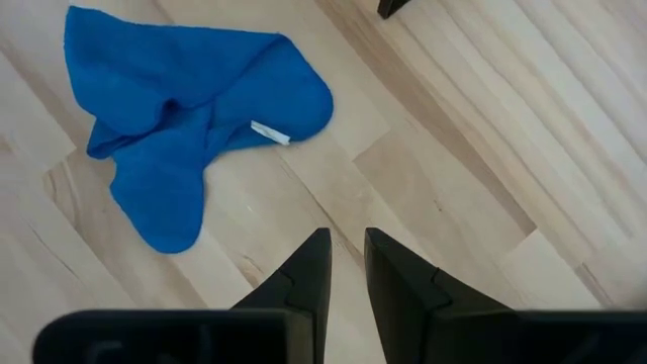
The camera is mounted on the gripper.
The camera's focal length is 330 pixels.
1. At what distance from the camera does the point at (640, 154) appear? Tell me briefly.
The point at (640, 154) appears at a camera distance of 294mm.
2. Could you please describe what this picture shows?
A crumpled blue cloth with a small white tag lies on a light wooden surface, with the black fingers of a gripper reaching in from the bottom edge.
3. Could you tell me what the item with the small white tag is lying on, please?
A light wooden surface
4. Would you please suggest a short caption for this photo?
Gripper above a blue cloth on wood
